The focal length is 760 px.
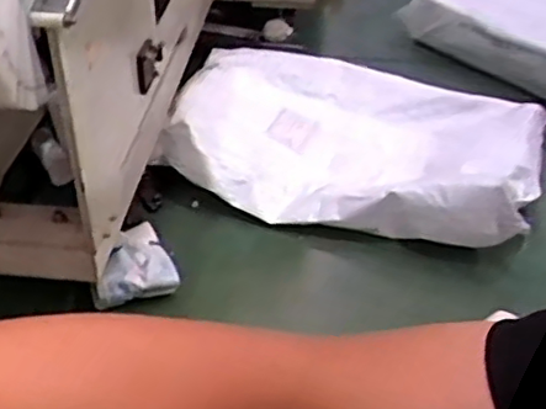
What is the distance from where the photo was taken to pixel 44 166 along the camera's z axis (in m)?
1.639

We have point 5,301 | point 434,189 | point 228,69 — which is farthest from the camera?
point 228,69

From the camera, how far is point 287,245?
4.814ft

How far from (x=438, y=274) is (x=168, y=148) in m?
0.606

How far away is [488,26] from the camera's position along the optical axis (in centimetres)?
203.4

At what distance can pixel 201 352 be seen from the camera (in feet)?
1.062

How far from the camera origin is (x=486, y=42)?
2066mm

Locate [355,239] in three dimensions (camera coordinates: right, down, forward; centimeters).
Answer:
(16.3, 6.9, 149.8)

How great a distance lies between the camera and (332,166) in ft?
5.493

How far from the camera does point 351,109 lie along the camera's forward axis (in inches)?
70.11

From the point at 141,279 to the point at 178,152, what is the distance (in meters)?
0.389

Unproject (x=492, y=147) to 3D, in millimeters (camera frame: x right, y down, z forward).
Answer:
(462, -121, 1606)

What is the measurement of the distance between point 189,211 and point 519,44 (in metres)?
0.973

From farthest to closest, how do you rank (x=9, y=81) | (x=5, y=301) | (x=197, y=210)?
(x=197, y=210) → (x=5, y=301) → (x=9, y=81)

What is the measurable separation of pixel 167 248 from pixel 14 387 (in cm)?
113.0

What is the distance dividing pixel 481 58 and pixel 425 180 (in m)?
0.840

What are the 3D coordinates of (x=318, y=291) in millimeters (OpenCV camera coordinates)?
(82, 156, 1362)

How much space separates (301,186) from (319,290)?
32.0cm

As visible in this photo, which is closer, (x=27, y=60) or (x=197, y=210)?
(x=27, y=60)

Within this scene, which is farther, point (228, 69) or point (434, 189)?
point (228, 69)

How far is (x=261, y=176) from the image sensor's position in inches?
62.44

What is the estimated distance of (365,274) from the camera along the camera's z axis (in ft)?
4.614

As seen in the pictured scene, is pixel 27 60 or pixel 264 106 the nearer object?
pixel 27 60
